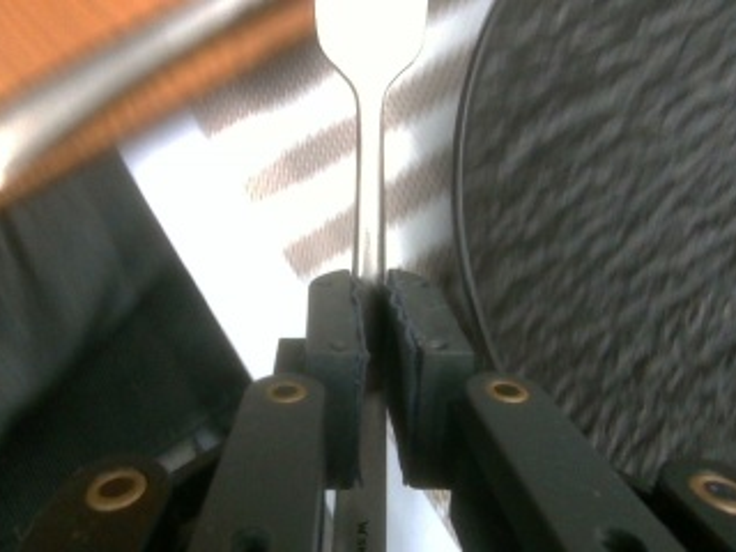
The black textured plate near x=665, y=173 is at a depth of 5.6 in.
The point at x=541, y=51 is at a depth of 5.1 in.
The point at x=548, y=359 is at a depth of 4.9 in.
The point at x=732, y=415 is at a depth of 5.4 in.
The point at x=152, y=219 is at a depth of 5.3 in.
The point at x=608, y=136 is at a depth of 5.4 in.
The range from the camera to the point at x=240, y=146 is 5.4 in.
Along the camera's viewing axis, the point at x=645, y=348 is 5.3 in out.
